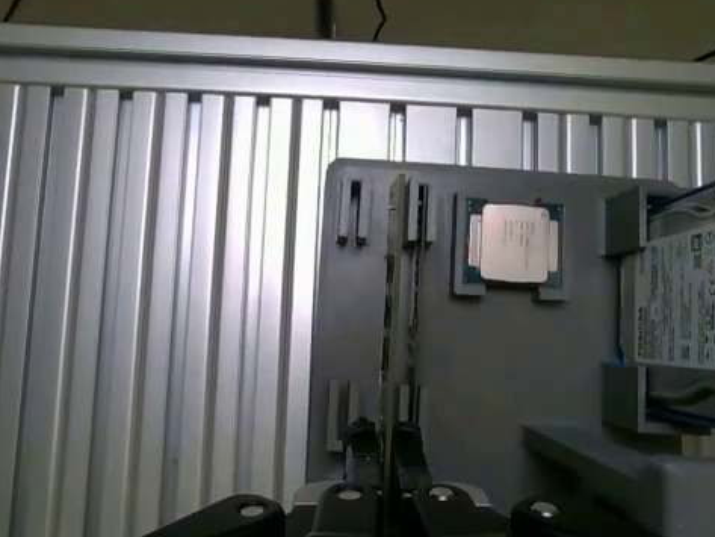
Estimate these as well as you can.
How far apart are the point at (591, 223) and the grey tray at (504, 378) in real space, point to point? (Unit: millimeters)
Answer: 101
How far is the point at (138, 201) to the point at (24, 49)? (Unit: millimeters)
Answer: 115
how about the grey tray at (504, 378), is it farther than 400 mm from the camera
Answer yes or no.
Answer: no
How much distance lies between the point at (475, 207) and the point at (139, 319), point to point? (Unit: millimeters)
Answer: 194
